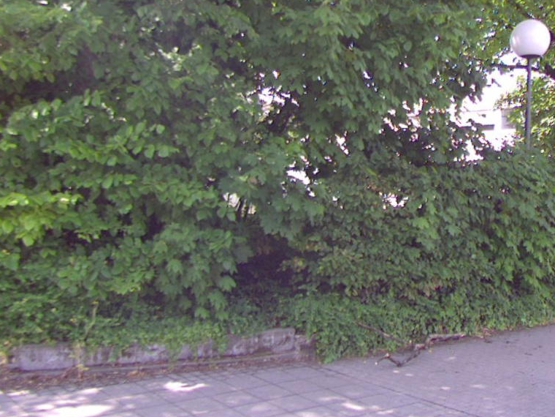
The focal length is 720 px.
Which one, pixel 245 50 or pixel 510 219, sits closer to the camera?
pixel 245 50

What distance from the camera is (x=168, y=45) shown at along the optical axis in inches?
284

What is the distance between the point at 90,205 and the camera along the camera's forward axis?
20.0ft

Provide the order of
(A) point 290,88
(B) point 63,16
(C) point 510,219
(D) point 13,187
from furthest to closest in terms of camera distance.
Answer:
(C) point 510,219, (A) point 290,88, (D) point 13,187, (B) point 63,16

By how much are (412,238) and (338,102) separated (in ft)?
5.46

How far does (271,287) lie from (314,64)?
225 centimetres

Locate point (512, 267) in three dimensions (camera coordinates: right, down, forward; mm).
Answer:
(2741, 659, 8326)

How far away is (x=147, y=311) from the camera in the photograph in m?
6.37

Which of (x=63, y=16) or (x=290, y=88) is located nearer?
(x=63, y=16)

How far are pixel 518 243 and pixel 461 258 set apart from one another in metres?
1.36

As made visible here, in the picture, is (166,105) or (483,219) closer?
(166,105)

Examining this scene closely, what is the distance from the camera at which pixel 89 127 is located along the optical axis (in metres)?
6.45

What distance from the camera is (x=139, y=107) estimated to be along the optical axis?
20.0 feet

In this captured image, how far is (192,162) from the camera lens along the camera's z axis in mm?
6392

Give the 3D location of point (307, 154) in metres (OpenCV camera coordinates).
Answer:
(0.29, -0.49, 6.79)

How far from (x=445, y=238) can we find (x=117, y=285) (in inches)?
142

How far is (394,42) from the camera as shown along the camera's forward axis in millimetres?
6842

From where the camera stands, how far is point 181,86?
611cm

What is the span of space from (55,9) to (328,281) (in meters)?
3.39

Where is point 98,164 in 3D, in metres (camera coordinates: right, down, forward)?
(-1.45, -0.34, 5.98)

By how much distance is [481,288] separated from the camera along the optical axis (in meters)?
8.37

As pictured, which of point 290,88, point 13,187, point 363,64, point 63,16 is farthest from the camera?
point 290,88

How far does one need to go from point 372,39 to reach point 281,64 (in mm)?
1396
